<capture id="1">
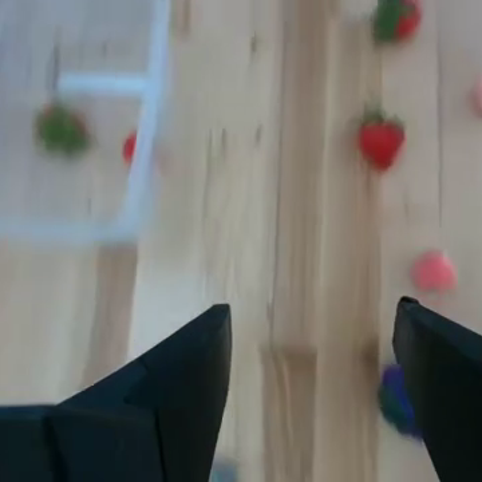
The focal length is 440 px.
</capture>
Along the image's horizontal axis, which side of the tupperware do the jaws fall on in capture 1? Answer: right
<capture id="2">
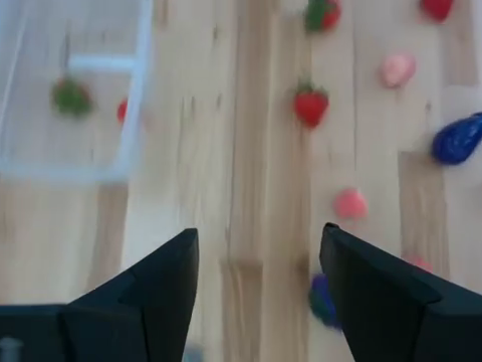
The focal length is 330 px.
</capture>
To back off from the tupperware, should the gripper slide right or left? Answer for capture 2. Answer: right
